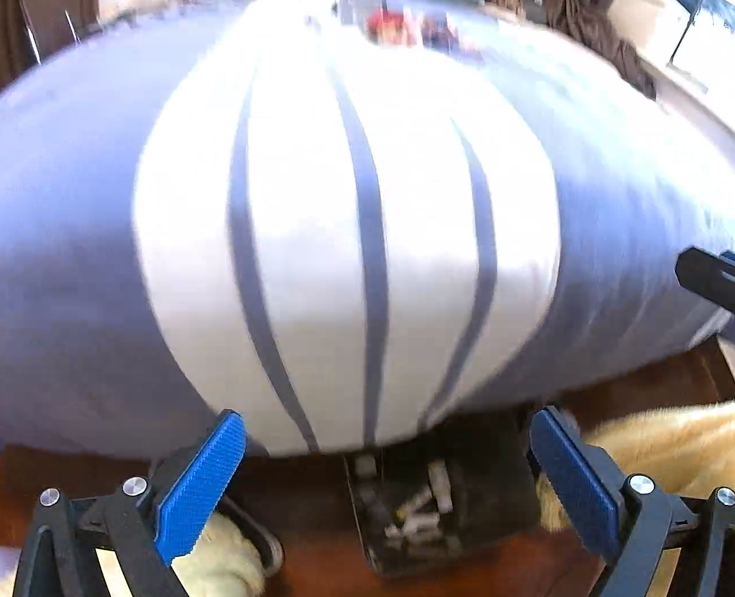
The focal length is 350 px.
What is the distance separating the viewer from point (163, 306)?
0.434ft

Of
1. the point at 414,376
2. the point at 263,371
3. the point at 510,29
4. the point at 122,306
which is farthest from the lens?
the point at 510,29

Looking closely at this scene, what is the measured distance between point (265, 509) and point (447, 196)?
50.4 centimetres

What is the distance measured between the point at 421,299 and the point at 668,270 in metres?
0.197

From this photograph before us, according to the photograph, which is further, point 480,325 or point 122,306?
point 480,325

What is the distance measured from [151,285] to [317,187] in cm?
8.0

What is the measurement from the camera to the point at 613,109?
0.275 metres

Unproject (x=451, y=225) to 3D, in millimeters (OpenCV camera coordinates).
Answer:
(36, -32, 146)

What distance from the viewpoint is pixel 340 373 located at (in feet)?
0.606

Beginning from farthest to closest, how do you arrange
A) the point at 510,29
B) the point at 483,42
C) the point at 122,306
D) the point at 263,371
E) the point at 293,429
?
the point at 510,29 > the point at 483,42 > the point at 293,429 > the point at 263,371 > the point at 122,306

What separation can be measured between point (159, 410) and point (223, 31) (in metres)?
0.418

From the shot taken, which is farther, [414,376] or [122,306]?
[414,376]

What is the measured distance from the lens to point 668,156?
0.229m

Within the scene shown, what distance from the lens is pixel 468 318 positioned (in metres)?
0.168

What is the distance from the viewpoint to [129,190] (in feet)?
0.402

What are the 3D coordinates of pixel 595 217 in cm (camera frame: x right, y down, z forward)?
(12.6, -4.7, 16.4)

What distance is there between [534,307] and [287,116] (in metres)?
0.158

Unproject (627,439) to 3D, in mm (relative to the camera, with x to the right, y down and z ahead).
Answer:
(309, 167, 313)

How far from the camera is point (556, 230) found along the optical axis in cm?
15.8

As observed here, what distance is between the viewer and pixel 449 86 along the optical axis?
19.4 centimetres

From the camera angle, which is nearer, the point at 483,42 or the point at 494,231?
the point at 494,231

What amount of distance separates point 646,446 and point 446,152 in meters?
0.383

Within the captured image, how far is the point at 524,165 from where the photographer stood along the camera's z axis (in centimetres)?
15.5
